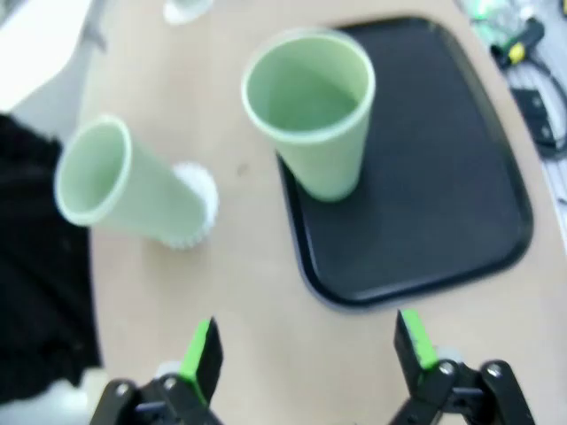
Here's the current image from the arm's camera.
The depth at the coaster cup at [125, 186] is 217 millimetres.
The distance from the camera to the point at [376, 331] exceeds that to the point at [367, 88] by 109 millimetres.
Of the pair the point at [221, 60] and the tray cup at [310, 110], the one farther out is the point at [221, 60].
The range from the camera to the point at [402, 132] is 338 millimetres.
